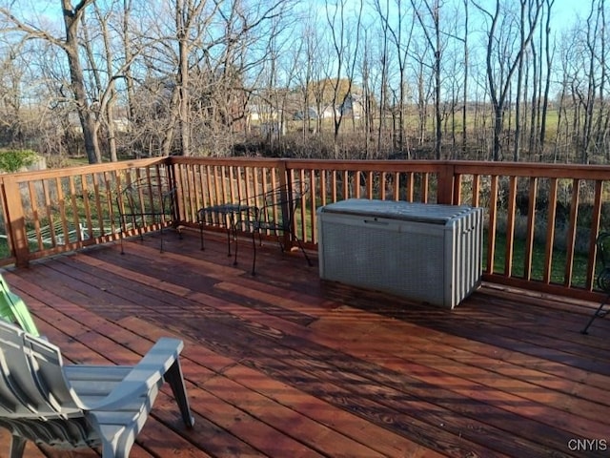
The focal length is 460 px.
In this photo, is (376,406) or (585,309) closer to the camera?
(376,406)

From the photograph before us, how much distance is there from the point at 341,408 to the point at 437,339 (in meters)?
0.88

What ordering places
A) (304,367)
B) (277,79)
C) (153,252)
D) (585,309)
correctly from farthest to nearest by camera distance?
(277,79), (153,252), (585,309), (304,367)

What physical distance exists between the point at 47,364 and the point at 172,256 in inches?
136

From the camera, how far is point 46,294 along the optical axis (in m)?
3.64

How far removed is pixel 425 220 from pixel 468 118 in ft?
29.4

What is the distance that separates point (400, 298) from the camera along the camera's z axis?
3252 millimetres

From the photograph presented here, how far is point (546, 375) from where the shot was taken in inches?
88.7

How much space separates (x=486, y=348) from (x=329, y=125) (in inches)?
446

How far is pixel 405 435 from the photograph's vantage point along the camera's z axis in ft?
6.09

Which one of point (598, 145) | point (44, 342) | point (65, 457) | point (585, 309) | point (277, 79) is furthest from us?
point (277, 79)

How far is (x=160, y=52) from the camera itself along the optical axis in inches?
382

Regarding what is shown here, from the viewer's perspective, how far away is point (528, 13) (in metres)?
9.09

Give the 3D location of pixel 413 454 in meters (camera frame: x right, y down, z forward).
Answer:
(0.41, 0.86, 1.75)

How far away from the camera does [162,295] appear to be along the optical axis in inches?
138

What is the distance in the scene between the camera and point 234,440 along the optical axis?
1874 millimetres

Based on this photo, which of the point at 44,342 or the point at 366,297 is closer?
the point at 44,342

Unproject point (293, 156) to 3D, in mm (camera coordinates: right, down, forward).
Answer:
(-346, -2118, 13352)

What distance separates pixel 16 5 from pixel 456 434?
31.2ft

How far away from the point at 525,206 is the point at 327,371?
806cm

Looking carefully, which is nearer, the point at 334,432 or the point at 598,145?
the point at 334,432

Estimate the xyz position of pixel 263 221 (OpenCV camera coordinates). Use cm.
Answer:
(-40, -7, 445)

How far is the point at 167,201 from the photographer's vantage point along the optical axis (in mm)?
6277
